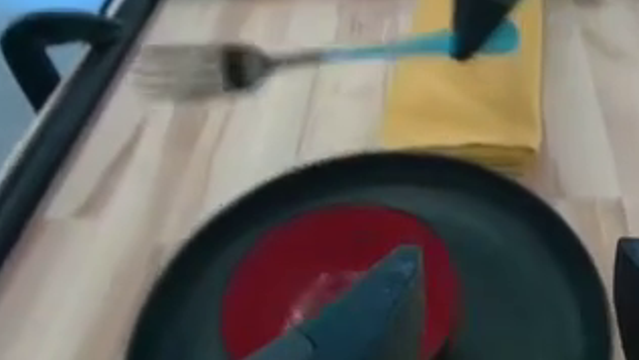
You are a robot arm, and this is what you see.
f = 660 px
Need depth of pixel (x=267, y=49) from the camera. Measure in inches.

The camera is 23.4 in from pixel (x=267, y=49).

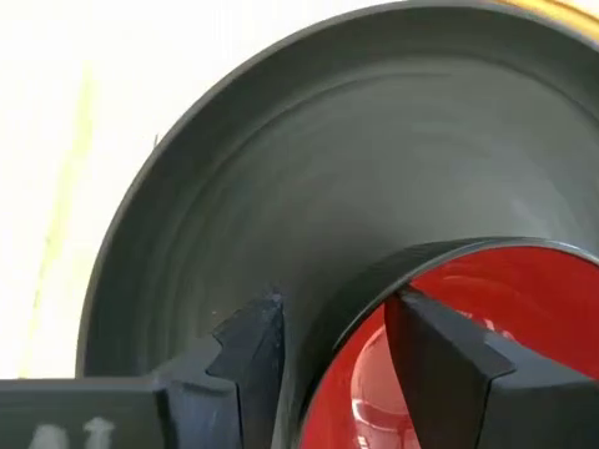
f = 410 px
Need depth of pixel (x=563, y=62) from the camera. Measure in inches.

The camera is 5.8 in from pixel (x=563, y=62).

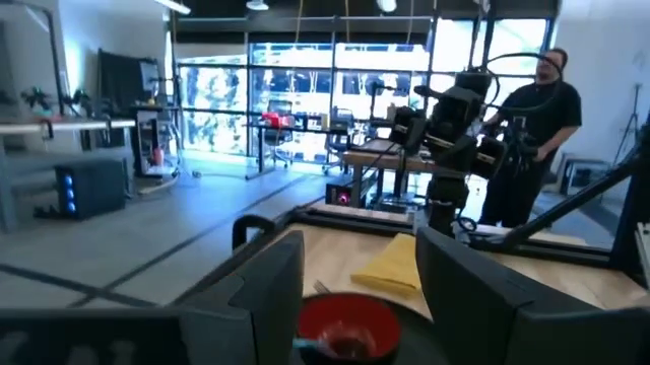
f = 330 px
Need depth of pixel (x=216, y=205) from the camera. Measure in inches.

The camera is 140.9 in from pixel (x=216, y=205).

